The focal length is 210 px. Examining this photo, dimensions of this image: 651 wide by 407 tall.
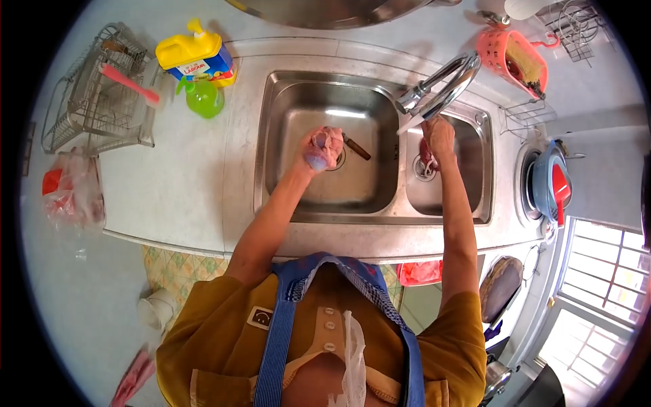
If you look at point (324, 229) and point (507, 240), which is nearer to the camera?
point (324, 229)

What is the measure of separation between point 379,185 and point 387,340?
0.558 meters

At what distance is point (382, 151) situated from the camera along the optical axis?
0.686 m

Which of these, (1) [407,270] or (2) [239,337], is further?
(1) [407,270]

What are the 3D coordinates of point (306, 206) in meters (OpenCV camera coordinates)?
(-0.123, 0.017, 0.744)

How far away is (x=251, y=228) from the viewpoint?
35.5 centimetres

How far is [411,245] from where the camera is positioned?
21.42 inches

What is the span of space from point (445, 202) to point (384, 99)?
14.48 inches

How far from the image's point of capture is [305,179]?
404 millimetres

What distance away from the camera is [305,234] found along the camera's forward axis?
49.8cm

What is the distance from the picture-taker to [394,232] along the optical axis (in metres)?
0.534

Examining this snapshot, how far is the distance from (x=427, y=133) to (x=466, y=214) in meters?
0.195

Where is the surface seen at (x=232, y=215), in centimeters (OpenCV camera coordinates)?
(-27.1, 3.4, 47.1)

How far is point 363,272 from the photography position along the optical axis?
1.132ft

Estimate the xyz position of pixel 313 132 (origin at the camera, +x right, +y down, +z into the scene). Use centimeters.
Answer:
(-5.6, -14.2, 41.4)

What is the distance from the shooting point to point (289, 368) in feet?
0.459

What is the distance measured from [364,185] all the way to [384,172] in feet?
0.261

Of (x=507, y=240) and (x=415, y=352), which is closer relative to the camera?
(x=415, y=352)

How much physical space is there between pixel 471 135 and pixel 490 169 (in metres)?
0.220

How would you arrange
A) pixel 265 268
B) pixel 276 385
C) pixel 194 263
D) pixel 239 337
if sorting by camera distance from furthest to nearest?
pixel 194 263, pixel 265 268, pixel 239 337, pixel 276 385

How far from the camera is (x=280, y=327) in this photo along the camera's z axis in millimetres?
182

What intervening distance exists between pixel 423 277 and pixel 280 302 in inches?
25.33

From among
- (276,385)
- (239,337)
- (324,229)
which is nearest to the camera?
(276,385)
